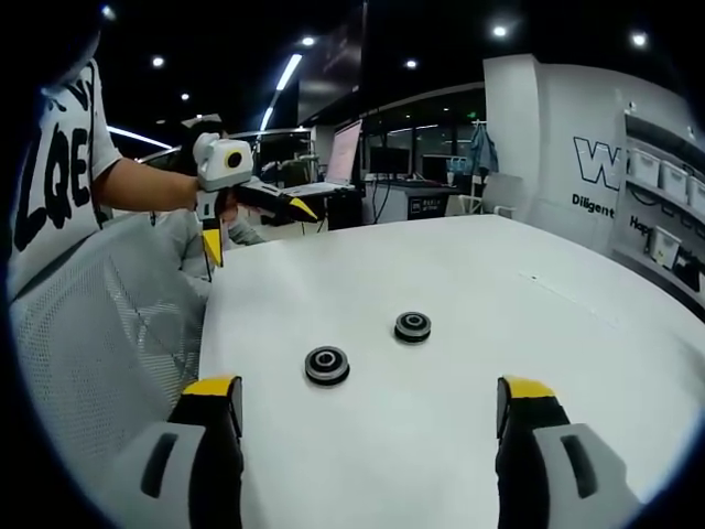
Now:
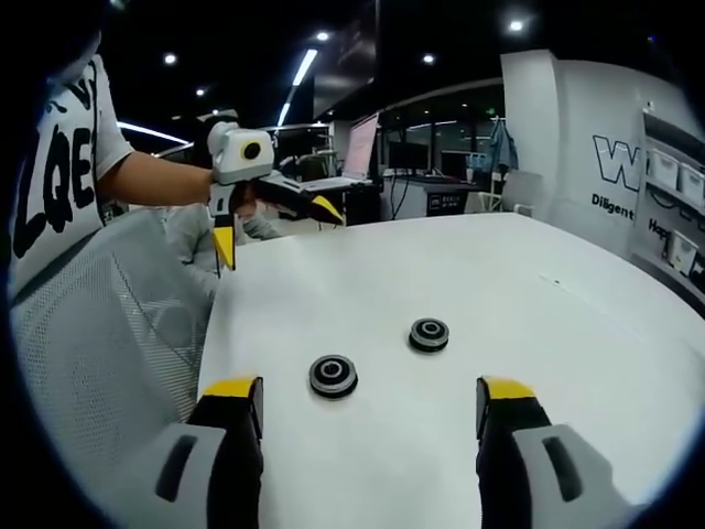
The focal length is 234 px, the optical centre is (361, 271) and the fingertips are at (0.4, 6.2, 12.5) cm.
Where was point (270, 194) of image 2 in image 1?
[250, 199]
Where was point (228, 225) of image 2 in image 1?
[215, 227]
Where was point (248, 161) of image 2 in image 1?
[231, 169]
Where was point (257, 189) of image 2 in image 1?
[238, 194]
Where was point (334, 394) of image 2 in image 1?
[328, 381]
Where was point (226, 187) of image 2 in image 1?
[211, 194]
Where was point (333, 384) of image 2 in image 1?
[327, 371]
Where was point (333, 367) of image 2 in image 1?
[327, 357]
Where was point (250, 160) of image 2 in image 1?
[233, 168]
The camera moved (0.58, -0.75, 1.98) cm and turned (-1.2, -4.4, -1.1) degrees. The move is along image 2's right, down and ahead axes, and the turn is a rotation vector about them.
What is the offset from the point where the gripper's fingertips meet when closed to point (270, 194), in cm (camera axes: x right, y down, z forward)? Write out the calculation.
In image 1: (250, 199)
Lens distortion: too large to triangulate
Estimated depth ≈ 27.5 cm
Right of the camera ≈ -11.8 cm
Down from the camera ≈ -9.9 cm
From the fingertips = (right, down, depth) − fingertips = (-11.8, -9.9, 27.5) − (0.4, 6.2, 12.5) = (-12.2, -16.1, 15.0) cm
If I closed now, would that point be between the fingertips? no
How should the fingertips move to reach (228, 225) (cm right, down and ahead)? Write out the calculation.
In image 1: (215, 227)
Lens distortion: too large to triangulate
Estimated depth ≈ 23.6 cm
Right of the camera ≈ -15.4 cm
Down from the camera ≈ -5.3 cm
From the fingertips = (right, down, depth) − fingertips = (-15.4, -5.3, 23.6) − (0.4, 6.2, 12.5) = (-15.8, -11.5, 11.1) cm
If I closed now, would that point be between the fingertips? no
